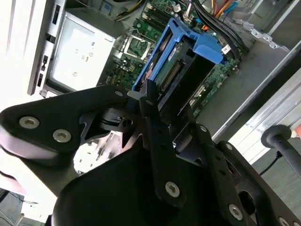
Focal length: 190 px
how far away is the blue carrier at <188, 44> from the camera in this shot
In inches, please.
5.0 inches.
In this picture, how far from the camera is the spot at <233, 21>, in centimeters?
33.7 centimeters.
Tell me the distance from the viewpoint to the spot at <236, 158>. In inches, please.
4.3 inches.
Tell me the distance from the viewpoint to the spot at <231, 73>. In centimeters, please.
43.3 centimeters.
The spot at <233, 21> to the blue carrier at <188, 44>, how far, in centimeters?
27.2 centimeters.
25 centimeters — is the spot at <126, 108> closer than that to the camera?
Yes.
